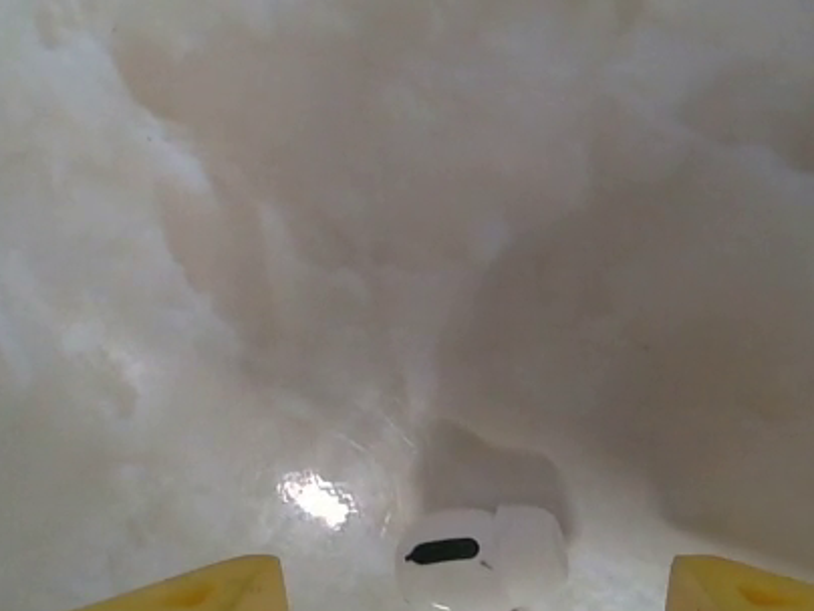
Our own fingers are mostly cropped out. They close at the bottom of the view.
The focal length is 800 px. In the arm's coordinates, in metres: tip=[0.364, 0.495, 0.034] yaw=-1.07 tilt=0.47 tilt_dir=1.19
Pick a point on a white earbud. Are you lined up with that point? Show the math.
White earbud: at (468, 563)
Spot straight below the gripper: (498, 563)
Offset right in the picture: about -0.004 m
Offset up in the picture: about 0.000 m
Picture right, in the arm's axes = (cos(yaw), sin(yaw)) = (cos(-1.07), sin(-1.07)) = (0.480, -0.877)
Picture up, in the arm's axes = (-sin(yaw), cos(yaw)) = (0.877, 0.480)
Move = offset right * picture right + offset up * picture up = -0.004 * (0.480, -0.877) + 0.000 * (0.877, 0.480) = (-0.002, 0.004) m
Goal = tip + move = (0.364, 0.495) + (-0.002, 0.004) = (0.362, 0.499) m
Distance to move = sqrt((-0.002)^2 + 0.004^2) = 0.004 m
Lined up (within 0.02 m)? 0.004 < 0.02, so yes
